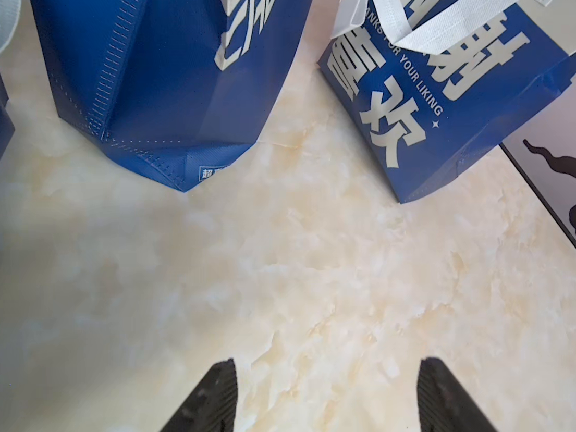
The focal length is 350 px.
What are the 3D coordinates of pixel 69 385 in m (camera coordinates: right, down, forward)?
(-0.123, 0.089, 0.224)

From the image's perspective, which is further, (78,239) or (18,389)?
(78,239)

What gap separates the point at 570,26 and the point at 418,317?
243mm

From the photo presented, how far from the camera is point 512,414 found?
306mm

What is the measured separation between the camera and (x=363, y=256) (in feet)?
1.065

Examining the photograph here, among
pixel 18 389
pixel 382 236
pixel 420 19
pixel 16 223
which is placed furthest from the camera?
pixel 382 236

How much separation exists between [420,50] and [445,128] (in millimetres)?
65

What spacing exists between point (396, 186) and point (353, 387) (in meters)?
0.178

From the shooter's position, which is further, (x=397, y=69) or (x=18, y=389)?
(x=397, y=69)

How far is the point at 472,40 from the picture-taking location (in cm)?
25.6

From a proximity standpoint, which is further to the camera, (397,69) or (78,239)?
(397,69)

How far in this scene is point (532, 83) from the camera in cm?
23.2

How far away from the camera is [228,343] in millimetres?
259

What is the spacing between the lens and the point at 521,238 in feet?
1.339

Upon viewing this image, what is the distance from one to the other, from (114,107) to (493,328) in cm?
37.0

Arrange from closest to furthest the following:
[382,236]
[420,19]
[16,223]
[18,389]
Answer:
[18,389] → [16,223] → [420,19] → [382,236]

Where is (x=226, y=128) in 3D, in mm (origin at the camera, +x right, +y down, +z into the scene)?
(-44, -61, 258)

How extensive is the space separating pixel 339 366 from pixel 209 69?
0.714 ft

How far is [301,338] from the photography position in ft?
0.906

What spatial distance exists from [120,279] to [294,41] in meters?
0.202

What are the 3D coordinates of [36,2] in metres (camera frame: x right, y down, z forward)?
(-0.131, -0.106, 0.189)

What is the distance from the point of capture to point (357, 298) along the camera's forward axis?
30.5cm

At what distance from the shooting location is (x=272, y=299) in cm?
28.1
